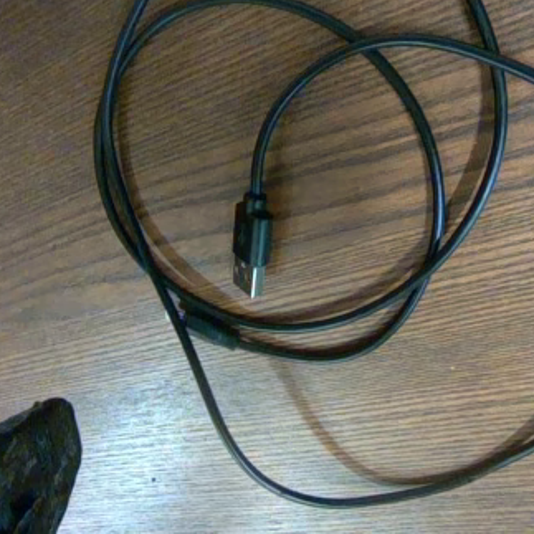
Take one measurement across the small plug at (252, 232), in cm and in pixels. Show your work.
Real size ≈ 3.4 cm
Edge pixels: (249, 295), (254, 195)
Apparent size = √((254 − 249)² + (295 − 195)²) = 100 px
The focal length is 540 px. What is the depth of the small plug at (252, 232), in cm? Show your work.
Distance = focal length × real size ÷ apparent size = 540 × 3.4 ÷ 100 = 18.4 cm
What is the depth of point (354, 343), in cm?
18.4
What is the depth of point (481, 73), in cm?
14.7
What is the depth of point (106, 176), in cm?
19.0
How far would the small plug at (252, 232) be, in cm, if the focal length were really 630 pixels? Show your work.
Distance = focal length × real size ÷ apparent size = 630 × 3.4 ÷ 100 = 21.4 cm
